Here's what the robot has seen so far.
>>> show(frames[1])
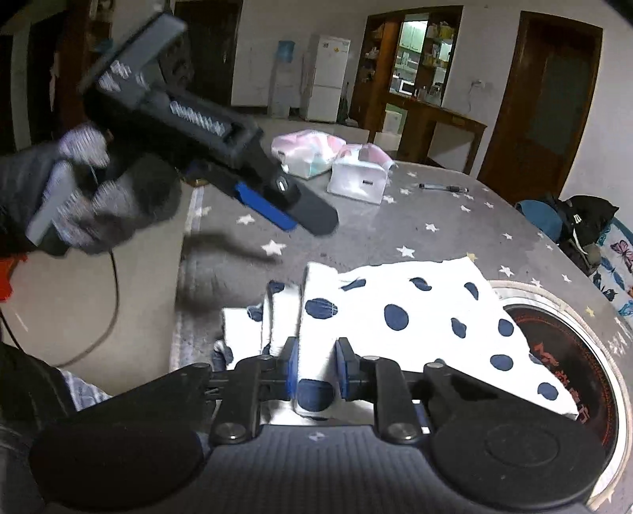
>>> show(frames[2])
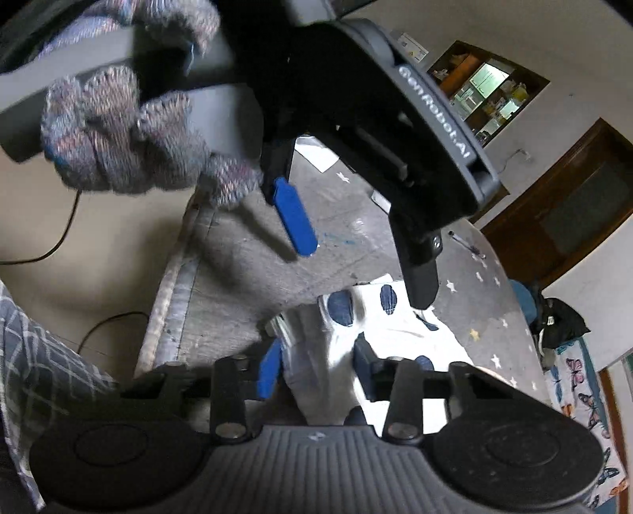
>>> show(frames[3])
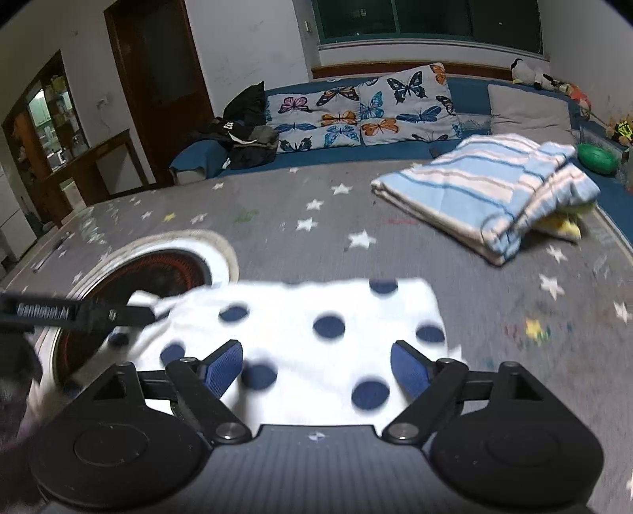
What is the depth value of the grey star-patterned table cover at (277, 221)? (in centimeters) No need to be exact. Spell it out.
Thirty-five centimetres
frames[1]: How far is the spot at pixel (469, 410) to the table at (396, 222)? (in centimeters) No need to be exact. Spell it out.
Thirty-seven centimetres
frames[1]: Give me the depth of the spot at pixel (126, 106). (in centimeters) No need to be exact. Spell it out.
Twelve centimetres
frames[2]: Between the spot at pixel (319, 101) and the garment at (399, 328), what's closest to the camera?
The spot at pixel (319, 101)
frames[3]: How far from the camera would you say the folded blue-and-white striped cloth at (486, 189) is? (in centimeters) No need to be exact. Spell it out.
Twenty-five centimetres
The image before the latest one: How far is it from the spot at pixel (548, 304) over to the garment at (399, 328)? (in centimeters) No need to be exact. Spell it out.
One hundred seventy-three centimetres
